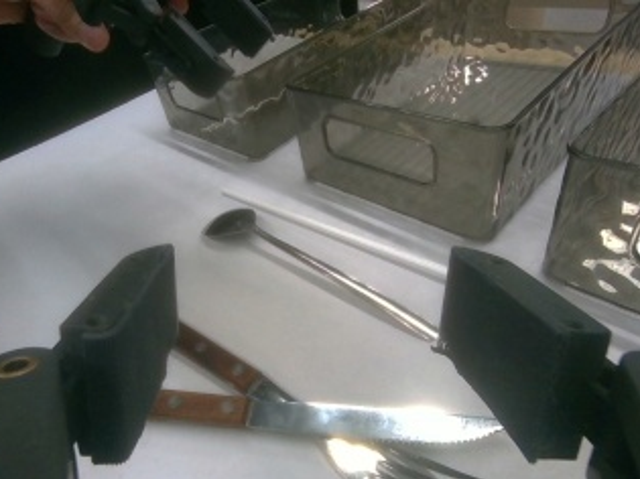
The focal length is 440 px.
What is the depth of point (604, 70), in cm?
28.5
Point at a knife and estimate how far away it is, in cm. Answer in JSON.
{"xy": [411, 425], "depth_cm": 18.8}
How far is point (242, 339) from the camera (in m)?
0.244
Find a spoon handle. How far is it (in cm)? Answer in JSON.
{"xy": [417, 327], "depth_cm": 22.7}
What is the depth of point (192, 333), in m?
0.241
